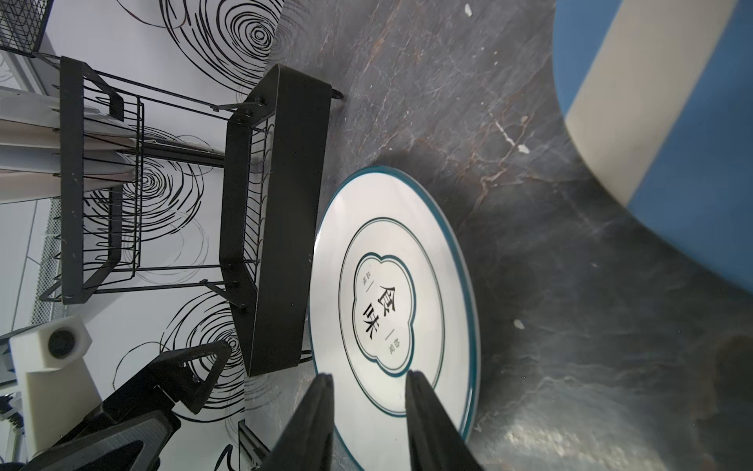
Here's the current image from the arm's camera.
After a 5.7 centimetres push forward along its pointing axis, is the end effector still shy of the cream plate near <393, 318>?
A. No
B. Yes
B
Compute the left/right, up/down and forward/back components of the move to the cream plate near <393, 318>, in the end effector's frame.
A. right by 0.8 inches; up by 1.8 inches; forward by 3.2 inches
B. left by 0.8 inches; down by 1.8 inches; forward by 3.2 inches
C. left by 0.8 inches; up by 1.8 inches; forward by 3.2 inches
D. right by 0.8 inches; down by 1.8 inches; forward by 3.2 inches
D
